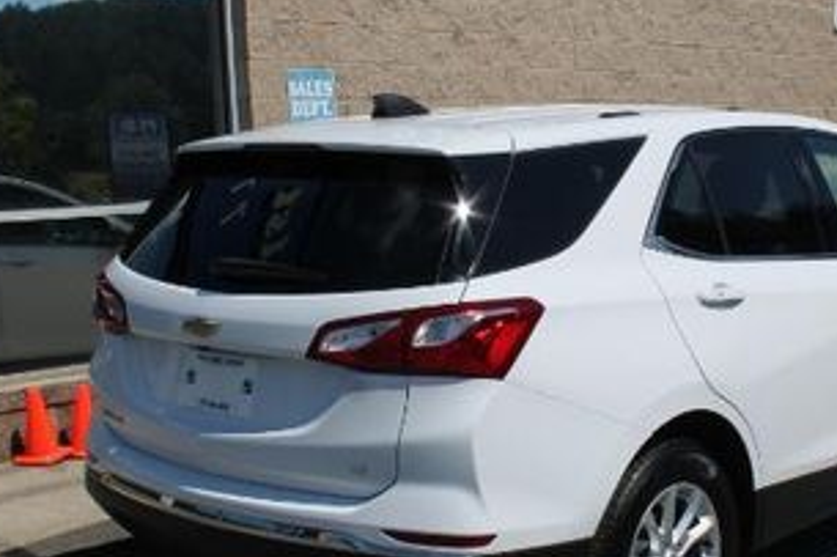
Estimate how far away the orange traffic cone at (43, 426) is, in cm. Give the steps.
Endpoints: (35, 385), (20, 466)
True size ≈ 39.8 cm
Size in the image = sqrt((35 - 20)^2 + (466 - 385)^2) = 82 px
Focal length ≈ 1470 px
Distance from the camera = focal length * true size / size in the image = 1470 * 39.8 / 82 = 713.5 cm
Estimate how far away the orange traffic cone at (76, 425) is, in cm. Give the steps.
Endpoints: (80, 381), (72, 459)
True size ≈ 38.7 cm
Size in the image = sqrt((80 - 72)^2 + (459 - 381)^2) = 78 px
Distance from the camera = focal length * true size / size in the image = 1470 * 38.7 / 78 = 729.3 cm
